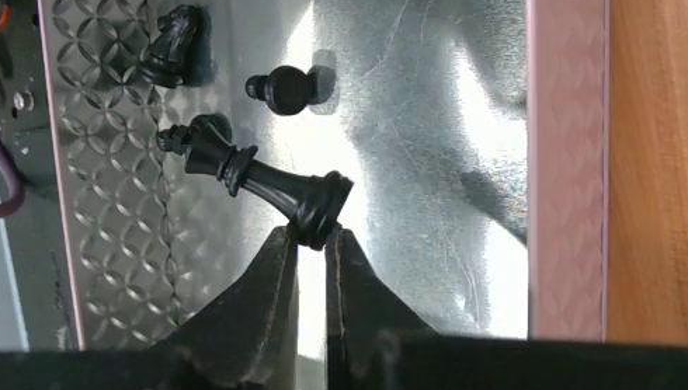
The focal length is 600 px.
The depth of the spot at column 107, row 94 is 0.224 meters.
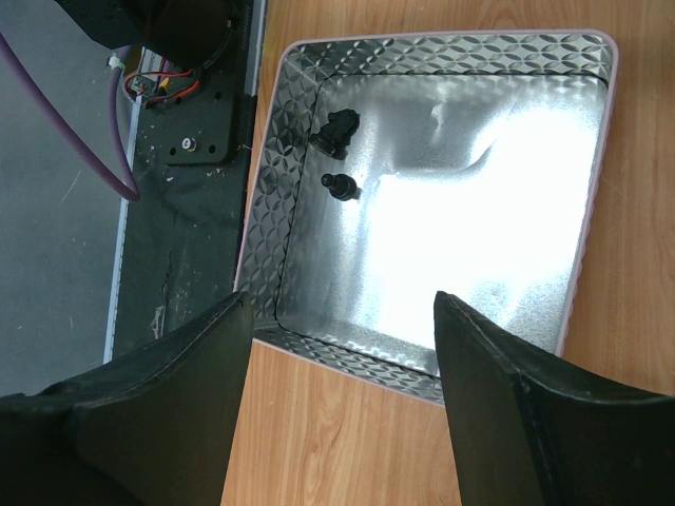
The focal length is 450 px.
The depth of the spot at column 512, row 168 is 0.240 meters.
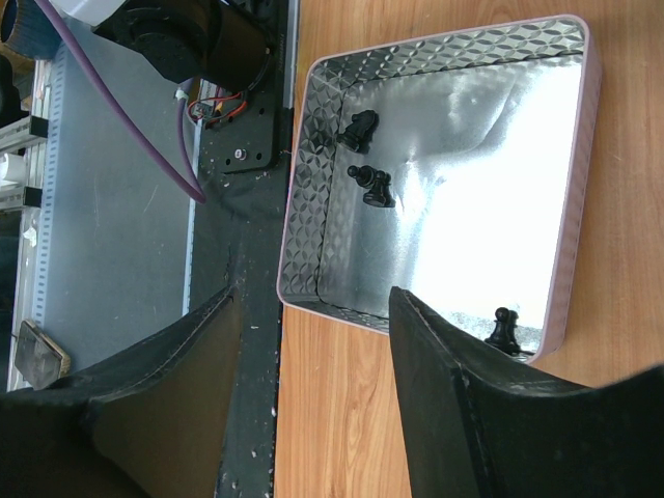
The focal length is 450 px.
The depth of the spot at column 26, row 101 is 1.356 meters.
